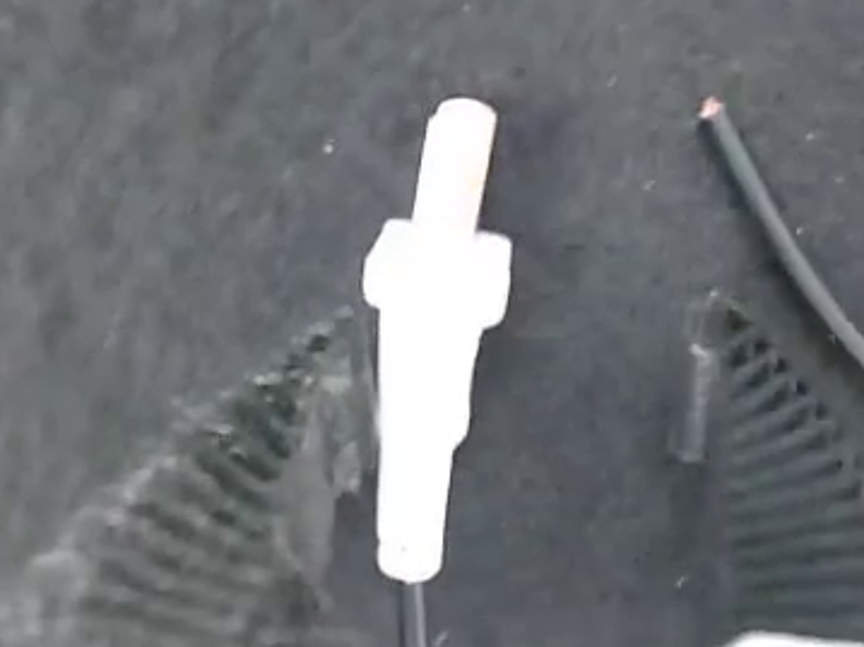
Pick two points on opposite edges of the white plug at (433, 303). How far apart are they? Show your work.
Actual size ≈ 5.4 cm
Endpoints: (412, 581), (449, 102)
Size in the image = √((449 − 412)² + (581 − 102)²) = 480 px
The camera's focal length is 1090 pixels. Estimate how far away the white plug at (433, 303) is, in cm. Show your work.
Distance = focal length × actual size / size in the image = 1090 × 5.4 / 480 = 12.3 cm
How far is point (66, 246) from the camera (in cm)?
12.3
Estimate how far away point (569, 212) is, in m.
0.131
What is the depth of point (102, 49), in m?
0.119
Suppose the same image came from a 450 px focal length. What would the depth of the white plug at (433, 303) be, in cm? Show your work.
Distance = focal length × actual size / size in the image = 450 × 5.4 / 480 = 5.1 cm
